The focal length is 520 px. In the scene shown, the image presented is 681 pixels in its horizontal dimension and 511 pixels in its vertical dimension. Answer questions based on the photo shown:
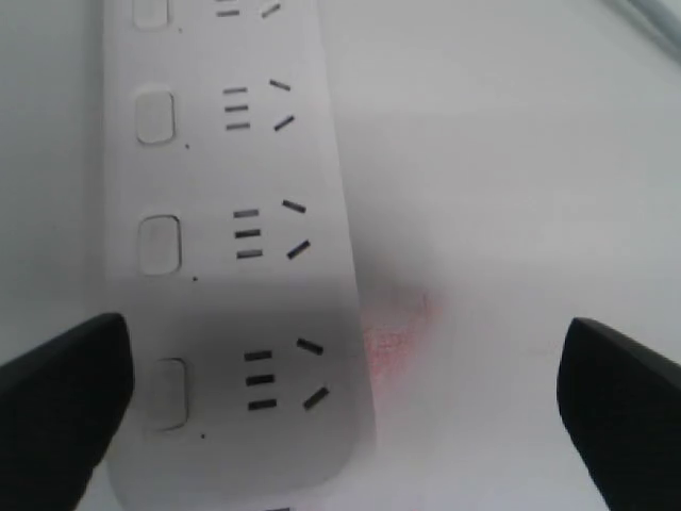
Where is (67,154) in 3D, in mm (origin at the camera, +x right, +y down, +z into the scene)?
(-100, -29, 194)

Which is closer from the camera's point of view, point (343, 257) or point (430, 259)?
point (343, 257)

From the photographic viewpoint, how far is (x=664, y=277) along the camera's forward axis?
19.1cm

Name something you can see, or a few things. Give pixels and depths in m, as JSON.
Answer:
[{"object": "power strip", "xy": [278, 320], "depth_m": 0.152}, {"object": "faint red glow", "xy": [394, 335], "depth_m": 0.182}]

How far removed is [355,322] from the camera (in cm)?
15.5

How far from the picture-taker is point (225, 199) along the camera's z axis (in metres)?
0.161

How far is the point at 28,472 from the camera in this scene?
0.085m

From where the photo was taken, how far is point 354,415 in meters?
0.146

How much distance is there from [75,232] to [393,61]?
5.35 inches

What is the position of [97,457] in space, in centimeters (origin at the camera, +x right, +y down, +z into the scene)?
(-4.9, 4.5, 10.8)

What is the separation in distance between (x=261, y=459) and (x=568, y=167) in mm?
150

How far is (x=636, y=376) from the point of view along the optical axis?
9.4 centimetres

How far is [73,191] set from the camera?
191mm

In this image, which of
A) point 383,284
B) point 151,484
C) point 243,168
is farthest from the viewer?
point 383,284

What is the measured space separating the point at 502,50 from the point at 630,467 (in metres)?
0.167

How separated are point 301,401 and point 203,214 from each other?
6.2cm

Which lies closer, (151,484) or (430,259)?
(151,484)

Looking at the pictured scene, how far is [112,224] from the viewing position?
0.520 ft
